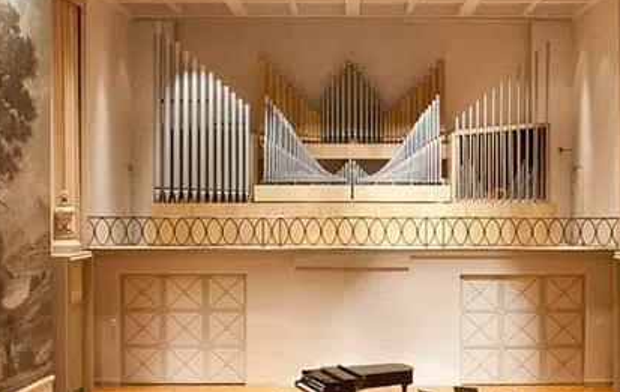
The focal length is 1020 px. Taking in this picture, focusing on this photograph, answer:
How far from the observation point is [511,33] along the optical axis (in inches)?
815

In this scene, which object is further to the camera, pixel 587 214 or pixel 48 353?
pixel 587 214

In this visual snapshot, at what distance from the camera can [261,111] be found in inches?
789

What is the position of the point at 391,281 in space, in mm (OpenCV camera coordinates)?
(1485, 1566, 18626)

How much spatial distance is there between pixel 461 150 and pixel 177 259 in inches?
222

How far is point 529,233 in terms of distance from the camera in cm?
1919

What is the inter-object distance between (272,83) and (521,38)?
5.13m

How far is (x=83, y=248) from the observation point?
1798 centimetres

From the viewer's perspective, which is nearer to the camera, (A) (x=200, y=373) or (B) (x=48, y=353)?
(B) (x=48, y=353)

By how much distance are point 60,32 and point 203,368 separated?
6452 mm

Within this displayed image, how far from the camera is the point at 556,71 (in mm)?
20275

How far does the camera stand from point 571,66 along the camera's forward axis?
66.5 feet

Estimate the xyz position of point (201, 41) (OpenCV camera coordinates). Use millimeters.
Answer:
(-2161, -3090, 20918)

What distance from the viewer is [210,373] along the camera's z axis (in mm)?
18844

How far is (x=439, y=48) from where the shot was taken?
20.9 meters

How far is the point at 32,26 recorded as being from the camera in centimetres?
1479

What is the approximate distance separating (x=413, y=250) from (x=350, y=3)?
16.1 ft

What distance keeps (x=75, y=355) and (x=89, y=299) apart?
3.85 feet

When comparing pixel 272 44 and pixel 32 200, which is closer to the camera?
pixel 32 200

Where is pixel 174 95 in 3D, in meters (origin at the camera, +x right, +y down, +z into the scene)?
(-2.53, -1.87, 19.50)

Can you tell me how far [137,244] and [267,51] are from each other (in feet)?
15.7
